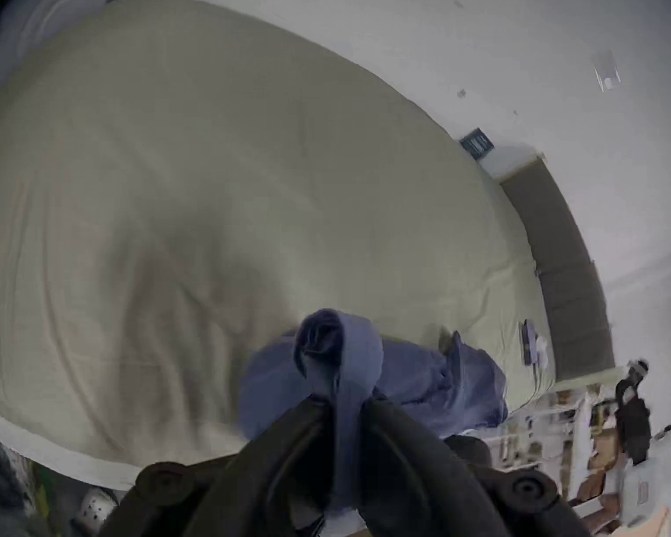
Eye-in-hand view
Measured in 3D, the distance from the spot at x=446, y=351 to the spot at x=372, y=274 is 20.0cm.
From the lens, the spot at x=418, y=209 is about 50.1cm away.
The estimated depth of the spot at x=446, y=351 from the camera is 39.1cm.
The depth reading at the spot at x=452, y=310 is 44.1cm.
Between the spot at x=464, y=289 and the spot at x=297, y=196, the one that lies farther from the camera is the spot at x=464, y=289.
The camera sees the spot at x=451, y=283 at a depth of 47.1cm.
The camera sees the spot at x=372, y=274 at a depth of 35.5cm.
